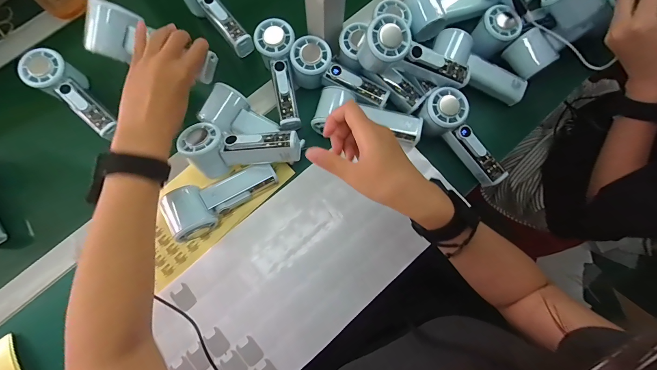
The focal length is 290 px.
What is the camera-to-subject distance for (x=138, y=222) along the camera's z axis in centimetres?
30.0

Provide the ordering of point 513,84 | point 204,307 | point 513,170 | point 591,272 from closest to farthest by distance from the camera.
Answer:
point 204,307
point 513,84
point 513,170
point 591,272

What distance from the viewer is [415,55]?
15.19 inches

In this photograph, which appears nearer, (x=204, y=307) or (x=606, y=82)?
(x=204, y=307)

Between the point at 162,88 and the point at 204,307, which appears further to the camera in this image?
the point at 204,307

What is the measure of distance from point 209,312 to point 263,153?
0.224 metres

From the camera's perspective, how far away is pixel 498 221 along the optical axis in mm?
768

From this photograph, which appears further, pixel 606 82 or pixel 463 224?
pixel 606 82

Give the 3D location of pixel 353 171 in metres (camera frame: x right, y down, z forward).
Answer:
(0.025, -0.014, 0.296)

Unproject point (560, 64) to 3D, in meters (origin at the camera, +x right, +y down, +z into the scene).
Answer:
(0.354, -0.183, 0.448)

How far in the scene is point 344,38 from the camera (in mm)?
426

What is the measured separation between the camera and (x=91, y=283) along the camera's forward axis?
0.256 metres

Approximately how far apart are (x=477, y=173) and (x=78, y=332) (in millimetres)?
481

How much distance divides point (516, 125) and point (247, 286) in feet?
1.600

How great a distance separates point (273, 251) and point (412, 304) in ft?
0.895

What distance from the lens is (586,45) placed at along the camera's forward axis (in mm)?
491

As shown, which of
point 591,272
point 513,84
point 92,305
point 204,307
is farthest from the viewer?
point 591,272

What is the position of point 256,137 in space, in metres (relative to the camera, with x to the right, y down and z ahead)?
(-0.094, -0.062, 0.385)

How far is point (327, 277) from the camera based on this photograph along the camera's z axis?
0.405m

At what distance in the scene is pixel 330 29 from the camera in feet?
1.338

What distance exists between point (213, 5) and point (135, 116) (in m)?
0.251

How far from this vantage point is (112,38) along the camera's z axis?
1.166 ft

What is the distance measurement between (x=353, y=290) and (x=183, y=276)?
23.3cm
